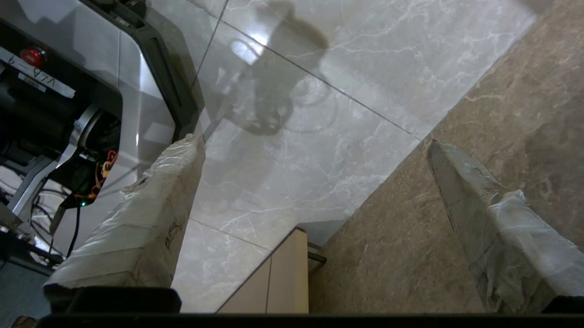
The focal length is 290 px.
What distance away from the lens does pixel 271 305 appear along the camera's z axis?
855 mm

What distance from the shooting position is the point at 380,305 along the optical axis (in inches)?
25.50

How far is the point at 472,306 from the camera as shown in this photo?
1.503ft

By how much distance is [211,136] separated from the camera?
2.527 feet
